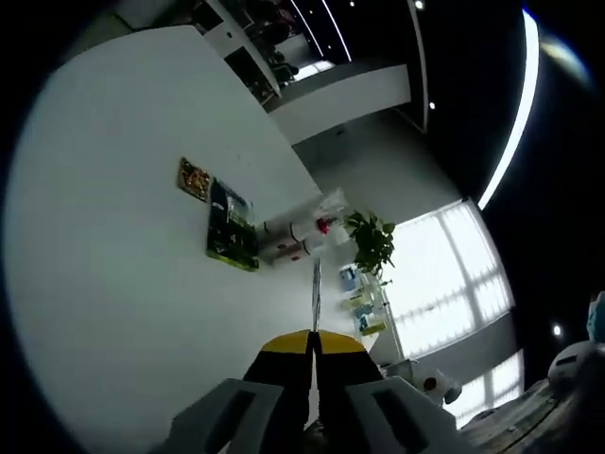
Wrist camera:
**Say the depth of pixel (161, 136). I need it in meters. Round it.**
Approximately 0.20 m.

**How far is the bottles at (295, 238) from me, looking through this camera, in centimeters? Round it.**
Approximately 34 cm.

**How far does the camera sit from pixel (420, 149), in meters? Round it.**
Approximately 2.67 m.

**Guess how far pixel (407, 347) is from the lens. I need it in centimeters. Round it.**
Approximately 197 cm.

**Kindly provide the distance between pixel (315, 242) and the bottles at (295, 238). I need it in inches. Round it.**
Approximately 2 in.

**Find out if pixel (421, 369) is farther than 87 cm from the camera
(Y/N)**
Y.

